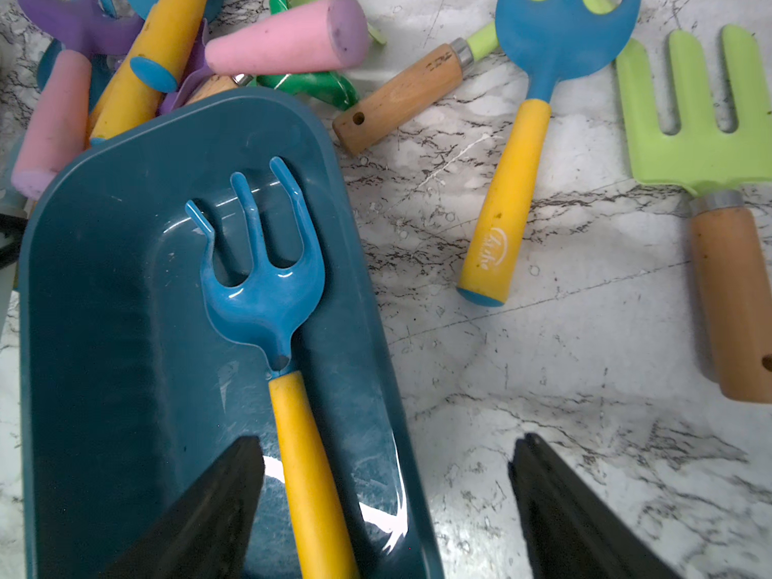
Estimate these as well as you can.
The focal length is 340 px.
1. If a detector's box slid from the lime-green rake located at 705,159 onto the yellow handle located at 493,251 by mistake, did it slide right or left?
Left
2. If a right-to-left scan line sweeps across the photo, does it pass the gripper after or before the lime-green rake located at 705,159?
After
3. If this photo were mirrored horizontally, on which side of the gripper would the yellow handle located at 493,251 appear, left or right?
Left
